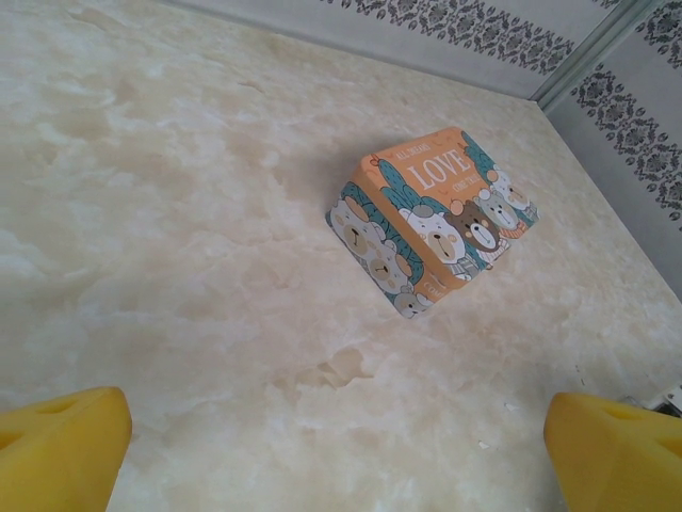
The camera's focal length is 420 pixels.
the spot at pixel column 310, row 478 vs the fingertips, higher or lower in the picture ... lower
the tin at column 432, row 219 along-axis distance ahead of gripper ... 9.6 inches
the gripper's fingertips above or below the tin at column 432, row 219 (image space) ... below
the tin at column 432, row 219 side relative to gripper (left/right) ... right
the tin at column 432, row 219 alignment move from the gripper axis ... right 3.0 inches, then down 1.8 inches
